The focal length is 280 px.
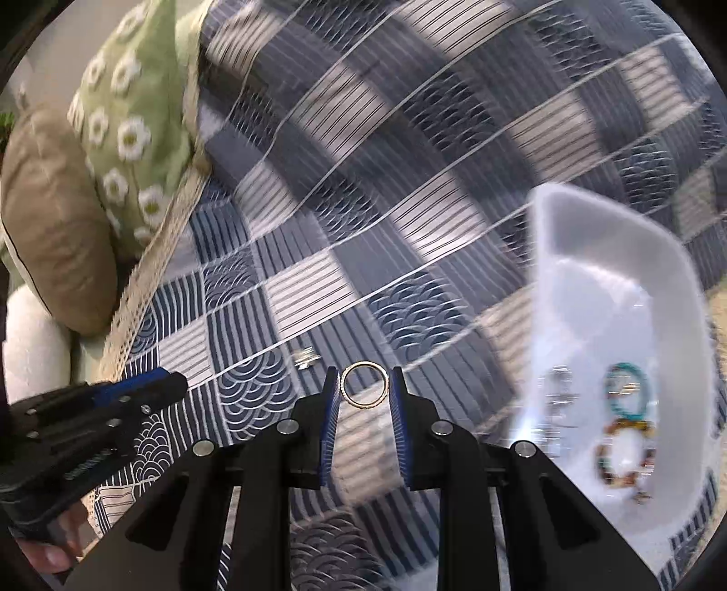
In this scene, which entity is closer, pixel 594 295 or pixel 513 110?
pixel 513 110

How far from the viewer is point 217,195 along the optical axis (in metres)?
0.305

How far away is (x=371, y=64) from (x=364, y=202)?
0.480ft

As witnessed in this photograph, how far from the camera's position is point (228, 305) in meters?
0.269

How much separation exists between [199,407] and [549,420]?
0.968 feet

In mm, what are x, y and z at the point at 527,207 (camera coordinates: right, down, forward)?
(159, -91, 224)

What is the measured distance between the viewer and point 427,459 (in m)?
0.067

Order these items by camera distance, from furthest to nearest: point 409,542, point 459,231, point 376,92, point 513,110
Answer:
point 459,231 → point 376,92 → point 513,110 → point 409,542

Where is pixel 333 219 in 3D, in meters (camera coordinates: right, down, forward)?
(-0.031, -0.092, 0.298)

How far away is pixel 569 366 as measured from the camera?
180mm

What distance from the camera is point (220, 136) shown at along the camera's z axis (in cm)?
25.8

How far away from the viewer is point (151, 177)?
0.719 feet

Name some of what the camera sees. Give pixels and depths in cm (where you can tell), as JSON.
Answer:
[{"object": "blanket", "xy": [364, 182], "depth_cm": 26.7}, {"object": "thin gold ring", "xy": [365, 385]}, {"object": "teal bracelet", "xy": [629, 391]}, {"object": "white tray", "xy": [673, 291]}, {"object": "brown bead bracelet", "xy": [625, 455]}]

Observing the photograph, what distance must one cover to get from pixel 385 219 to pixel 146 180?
272mm

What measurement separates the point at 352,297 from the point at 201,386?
166 millimetres

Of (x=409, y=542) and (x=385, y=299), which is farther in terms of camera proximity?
(x=385, y=299)

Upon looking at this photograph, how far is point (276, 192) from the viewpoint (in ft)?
0.991

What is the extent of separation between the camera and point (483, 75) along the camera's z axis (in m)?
0.155
